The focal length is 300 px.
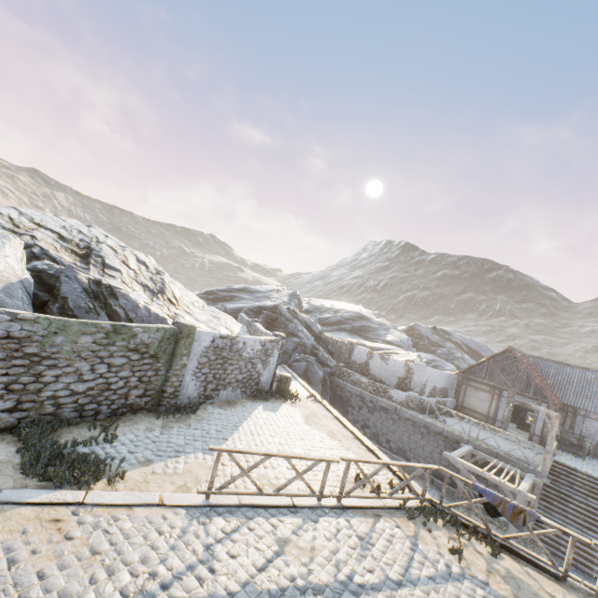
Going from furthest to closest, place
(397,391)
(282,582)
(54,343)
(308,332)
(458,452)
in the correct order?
1. (308,332)
2. (397,391)
3. (458,452)
4. (54,343)
5. (282,582)

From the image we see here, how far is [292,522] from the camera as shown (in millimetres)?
6902

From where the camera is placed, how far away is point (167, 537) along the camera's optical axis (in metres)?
5.65

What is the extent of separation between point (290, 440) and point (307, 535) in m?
4.45

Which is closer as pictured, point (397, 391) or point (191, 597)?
point (191, 597)

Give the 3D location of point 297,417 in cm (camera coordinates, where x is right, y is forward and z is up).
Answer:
(-6, 1359, -537)

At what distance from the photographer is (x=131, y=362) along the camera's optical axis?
9562 millimetres

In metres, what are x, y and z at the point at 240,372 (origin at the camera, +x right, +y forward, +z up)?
(-2.68, 13.73, -3.37)

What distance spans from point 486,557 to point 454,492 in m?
11.2

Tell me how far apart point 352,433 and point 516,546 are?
635 cm

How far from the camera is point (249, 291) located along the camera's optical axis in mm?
33938

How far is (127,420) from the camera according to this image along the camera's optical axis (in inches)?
374

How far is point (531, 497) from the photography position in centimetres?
1245

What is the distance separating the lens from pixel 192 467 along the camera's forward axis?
26.1 ft

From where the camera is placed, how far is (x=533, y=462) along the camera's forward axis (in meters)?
15.3

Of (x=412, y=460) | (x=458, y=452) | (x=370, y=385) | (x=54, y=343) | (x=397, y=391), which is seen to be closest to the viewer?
(x=54, y=343)

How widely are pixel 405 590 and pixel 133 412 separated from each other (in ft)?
29.1

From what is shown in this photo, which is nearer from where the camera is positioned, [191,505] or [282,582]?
[282,582]

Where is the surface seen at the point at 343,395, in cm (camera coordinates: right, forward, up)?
(350, 2359, -763)

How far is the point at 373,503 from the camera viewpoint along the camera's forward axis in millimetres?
8406

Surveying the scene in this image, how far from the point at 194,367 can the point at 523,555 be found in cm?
1130

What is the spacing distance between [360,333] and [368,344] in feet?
15.8
